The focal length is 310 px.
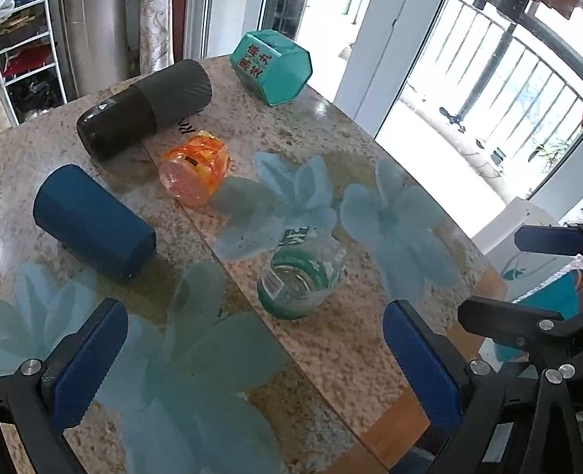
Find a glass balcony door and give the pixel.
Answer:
(441, 32)

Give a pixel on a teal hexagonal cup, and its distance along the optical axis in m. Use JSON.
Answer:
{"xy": [273, 66], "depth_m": 0.391}

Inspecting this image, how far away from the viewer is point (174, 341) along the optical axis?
0.836 feet

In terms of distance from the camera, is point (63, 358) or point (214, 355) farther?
point (214, 355)

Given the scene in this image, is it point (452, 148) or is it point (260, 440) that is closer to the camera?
point (260, 440)

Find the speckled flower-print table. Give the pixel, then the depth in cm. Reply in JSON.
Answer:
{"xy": [316, 361], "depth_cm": 28.0}

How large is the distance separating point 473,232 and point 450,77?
1288mm

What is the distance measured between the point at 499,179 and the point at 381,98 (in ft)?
5.768

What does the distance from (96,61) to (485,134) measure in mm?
2695

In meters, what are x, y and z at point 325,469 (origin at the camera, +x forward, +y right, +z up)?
(0.226, 0.038, -0.218)

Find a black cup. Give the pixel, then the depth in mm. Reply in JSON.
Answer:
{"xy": [144, 110], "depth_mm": 312}

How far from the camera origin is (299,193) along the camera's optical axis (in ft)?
1.253

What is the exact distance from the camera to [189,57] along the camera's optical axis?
1.482m

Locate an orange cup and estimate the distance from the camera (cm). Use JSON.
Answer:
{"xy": [194, 170], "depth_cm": 28.2}

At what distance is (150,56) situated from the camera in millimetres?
1262

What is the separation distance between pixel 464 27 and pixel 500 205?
4.431 ft

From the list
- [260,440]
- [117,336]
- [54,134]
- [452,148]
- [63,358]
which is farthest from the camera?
[452,148]

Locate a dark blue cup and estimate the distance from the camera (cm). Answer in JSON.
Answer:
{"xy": [93, 223], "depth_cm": 22.5}

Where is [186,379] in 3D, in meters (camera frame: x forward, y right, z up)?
(0.240, -0.090, -0.129)

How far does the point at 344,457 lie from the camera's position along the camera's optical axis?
0.235 metres

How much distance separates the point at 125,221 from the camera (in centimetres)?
24.0

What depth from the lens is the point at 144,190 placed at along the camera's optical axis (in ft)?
1.069

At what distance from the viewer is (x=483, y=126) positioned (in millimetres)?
1966
